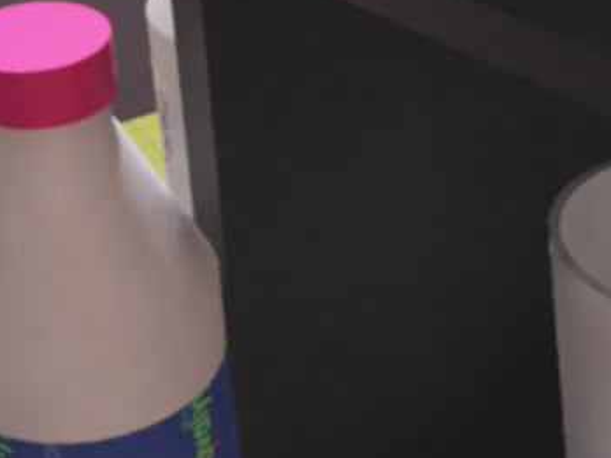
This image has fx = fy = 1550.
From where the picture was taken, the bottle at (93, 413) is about 331mm away.
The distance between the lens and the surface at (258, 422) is 409mm.
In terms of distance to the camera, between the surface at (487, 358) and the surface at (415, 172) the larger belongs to the surface at (487, 358).
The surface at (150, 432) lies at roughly 340mm from the camera.
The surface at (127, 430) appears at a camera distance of 337mm.
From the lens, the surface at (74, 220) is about 320mm away.
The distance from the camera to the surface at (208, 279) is 343mm.
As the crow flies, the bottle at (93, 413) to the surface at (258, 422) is 85mm.
